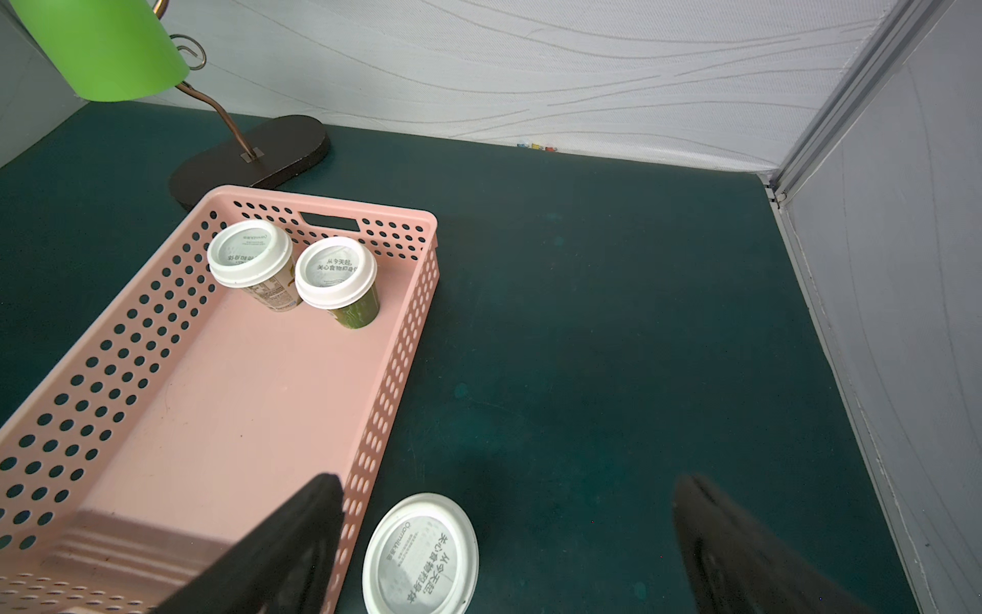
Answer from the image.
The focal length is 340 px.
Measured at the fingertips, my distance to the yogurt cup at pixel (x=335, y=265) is 308 millimeters.
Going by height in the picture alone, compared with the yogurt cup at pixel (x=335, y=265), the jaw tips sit lower.
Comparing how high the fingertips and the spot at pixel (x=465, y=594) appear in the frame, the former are higher.
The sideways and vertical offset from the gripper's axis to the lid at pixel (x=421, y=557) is 52 millimeters left and 144 millimeters down.
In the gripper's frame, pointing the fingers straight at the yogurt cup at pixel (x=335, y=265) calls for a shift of 167 millimeters left and 36 millimeters down.
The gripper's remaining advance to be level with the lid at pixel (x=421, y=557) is 63 millimeters.
